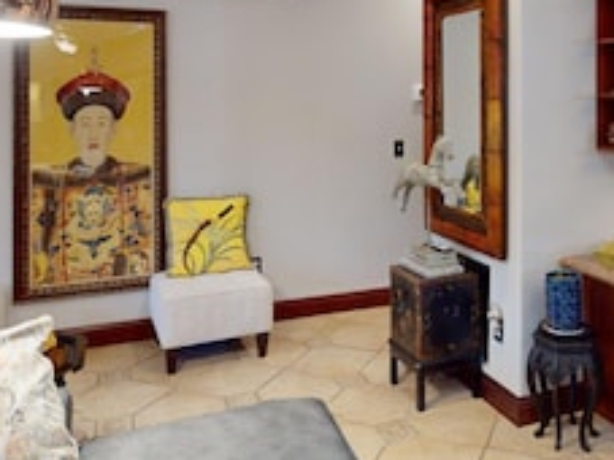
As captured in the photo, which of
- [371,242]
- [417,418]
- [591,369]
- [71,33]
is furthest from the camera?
[371,242]

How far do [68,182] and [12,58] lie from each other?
768 millimetres

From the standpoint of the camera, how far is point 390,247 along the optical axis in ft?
15.6

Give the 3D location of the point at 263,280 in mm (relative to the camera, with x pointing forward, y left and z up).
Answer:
(4105, 222, -279)

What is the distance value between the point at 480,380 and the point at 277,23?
2.57 meters

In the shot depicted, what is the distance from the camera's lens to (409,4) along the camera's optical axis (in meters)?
4.49

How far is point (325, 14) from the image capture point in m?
4.35

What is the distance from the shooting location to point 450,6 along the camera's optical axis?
3212 mm

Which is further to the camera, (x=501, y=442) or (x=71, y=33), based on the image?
(x=71, y=33)

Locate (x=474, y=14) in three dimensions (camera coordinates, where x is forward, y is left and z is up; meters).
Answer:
(3.01, -0.82, 1.04)

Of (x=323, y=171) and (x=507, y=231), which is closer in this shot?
(x=507, y=231)

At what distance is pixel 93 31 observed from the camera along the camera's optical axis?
3.99 m

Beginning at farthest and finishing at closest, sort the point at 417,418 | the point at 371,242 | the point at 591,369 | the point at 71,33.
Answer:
the point at 371,242 > the point at 71,33 > the point at 417,418 > the point at 591,369

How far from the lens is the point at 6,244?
4.08 metres

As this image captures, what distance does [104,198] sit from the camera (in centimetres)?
418

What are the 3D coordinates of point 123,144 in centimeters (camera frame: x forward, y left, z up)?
(416, 108, 54)

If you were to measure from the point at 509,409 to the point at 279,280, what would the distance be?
6.36ft

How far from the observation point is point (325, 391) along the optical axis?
11.5 feet

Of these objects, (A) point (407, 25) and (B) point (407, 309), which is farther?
(A) point (407, 25)

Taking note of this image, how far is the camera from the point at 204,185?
14.3 ft

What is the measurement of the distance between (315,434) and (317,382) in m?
1.61

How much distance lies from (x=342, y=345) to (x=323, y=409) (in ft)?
6.36

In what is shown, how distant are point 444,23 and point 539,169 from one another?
39.0 inches
